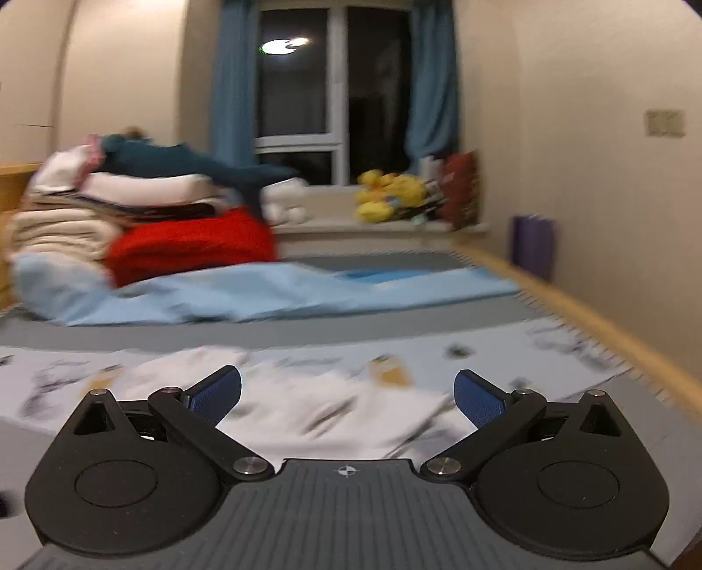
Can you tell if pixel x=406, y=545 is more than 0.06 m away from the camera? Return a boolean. false
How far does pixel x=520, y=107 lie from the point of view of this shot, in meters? 1.33 m
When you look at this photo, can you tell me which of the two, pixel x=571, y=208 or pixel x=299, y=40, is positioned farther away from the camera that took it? pixel x=299, y=40
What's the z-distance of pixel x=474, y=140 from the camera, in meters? 1.72 m
